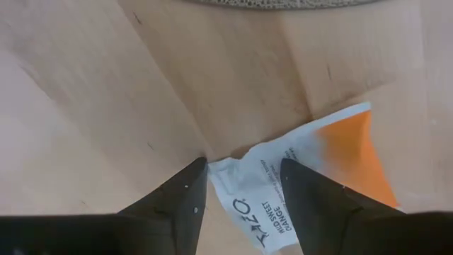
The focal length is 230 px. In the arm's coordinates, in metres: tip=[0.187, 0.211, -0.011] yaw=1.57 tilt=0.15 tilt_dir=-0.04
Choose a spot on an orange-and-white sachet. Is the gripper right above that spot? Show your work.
Orange-and-white sachet: at (334, 156)
Going straight down, the gripper lands at: (246, 167)
Offset right in the image ≈ 0.041 m
Offset up in the image ≈ 0.006 m
Image right, in the arm's axes = (cos(yaw), sin(yaw)) = (cos(1.57), sin(1.57)) = (0.001, 1.000)
Image up, in the arm's axes = (-sin(yaw), cos(yaw)) = (-1.000, 0.001)
Move = offset right × image right + offset up × image up = 0.041 × (0.001, 1.000) + 0.006 × (-1.000, 0.001) = (-0.006, 0.041) m
Goal = tip + move = (0.187, 0.211) + (-0.006, 0.041) = (0.181, 0.252) m
Length of the move = √((-0.006)² + 0.041²) = 0.041 m
Lined up (within 0.02 m)? 0.041 ≥ 0.02, so no
